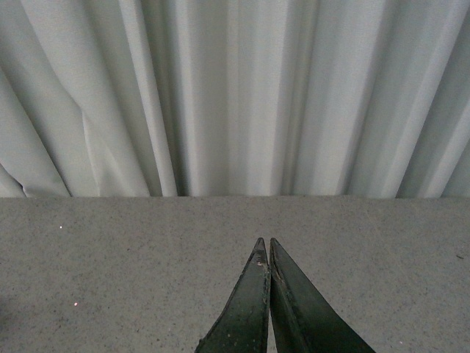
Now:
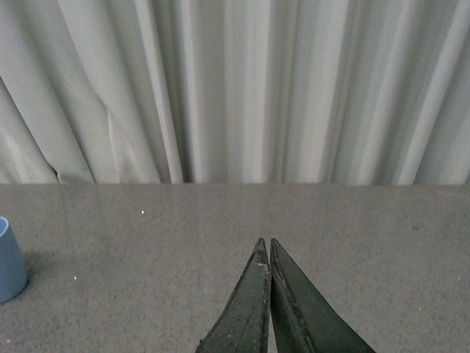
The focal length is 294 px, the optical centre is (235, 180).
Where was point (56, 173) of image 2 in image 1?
[20, 185]
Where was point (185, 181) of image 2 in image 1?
[179, 194]
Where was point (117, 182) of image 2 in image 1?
[97, 195]
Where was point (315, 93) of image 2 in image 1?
[338, 91]
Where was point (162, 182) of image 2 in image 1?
[152, 196]
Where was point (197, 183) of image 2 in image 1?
[194, 196]
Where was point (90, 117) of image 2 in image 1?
[61, 118]
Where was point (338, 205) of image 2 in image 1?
[363, 226]
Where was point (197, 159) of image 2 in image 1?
[193, 169]
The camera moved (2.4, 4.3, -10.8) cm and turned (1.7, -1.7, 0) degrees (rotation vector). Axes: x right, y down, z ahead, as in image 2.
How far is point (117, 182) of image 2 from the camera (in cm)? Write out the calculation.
Match in image 1: (97, 195)
Lens distortion: small
Without the rotation = (97, 195) rotated by (-1.7, 1.7, 0) degrees = (107, 204)
Shift in y = 204 - 182 = 22 px
Pixels from centre = 204 - 180 = 24 px
Depth = (focal length * move down - pixels from centre * move ahead) / shift = (294 * 4.3 - 24 * (-10.8)) / 22 = (1264.2 - (-259.2)) / 22 = 1523.4 / 22 = 69.2 cm
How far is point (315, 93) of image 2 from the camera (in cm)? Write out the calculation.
Match in image 1: (338, 91)
Lens distortion: small
Without the rotation = (338, 91) rotated by (-1.7, 1.7, 0) degrees = (347, 100)
Shift in x = 347 - 315 = 32 px
Pixels from centre = 347 - 235 = 112 px
Depth = (focal length * move right - pixels from centre * move ahead) / shift = (294 * 2.4 - 112 * (-10.8)) / 32 = (705.6 - (-1209.6)) / 32 = 1915.2 / 32 = 59.9 cm
